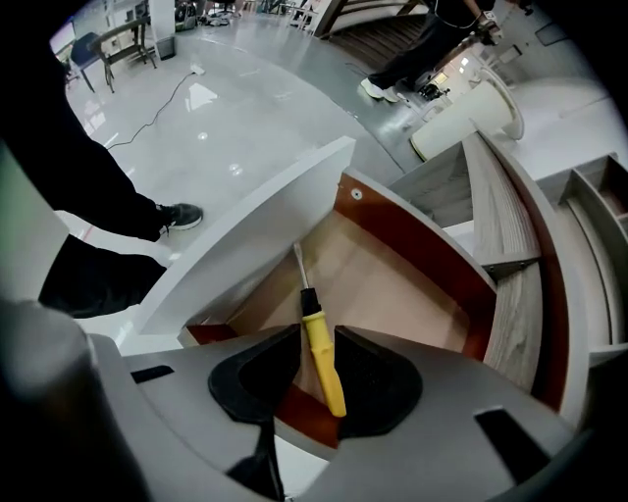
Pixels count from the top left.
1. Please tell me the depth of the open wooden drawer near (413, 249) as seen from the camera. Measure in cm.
The z-distance from the camera to the open wooden drawer near (413, 249) is 13.5 cm.
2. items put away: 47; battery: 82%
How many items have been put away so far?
47 items
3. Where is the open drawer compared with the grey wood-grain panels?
The open drawer is to the left of the grey wood-grain panels.
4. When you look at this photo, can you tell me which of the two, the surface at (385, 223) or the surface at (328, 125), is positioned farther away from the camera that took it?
Between the surface at (385, 223) and the surface at (328, 125), the greater distance from the camera belongs to the surface at (328, 125).
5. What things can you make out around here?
A screwdriver, an open drawer, a chair, a cable, people's legs
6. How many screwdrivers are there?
One screwdriver
